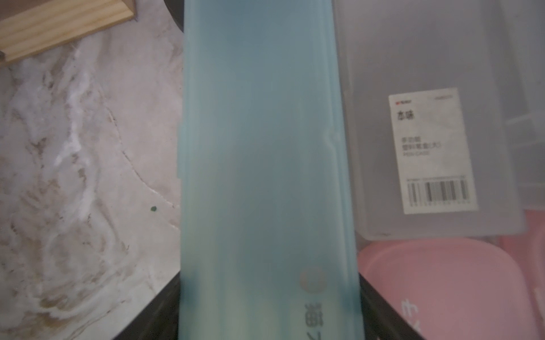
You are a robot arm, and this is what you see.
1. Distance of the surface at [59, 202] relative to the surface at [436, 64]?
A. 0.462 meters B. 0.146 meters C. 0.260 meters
C
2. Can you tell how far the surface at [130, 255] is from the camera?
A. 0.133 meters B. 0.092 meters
A
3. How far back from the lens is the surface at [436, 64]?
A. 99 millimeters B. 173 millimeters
A
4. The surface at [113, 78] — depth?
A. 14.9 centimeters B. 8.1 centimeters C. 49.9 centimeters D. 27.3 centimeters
A
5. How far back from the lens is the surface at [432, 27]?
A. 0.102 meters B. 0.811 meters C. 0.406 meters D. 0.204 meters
A
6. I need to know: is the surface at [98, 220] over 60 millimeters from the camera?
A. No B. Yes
B
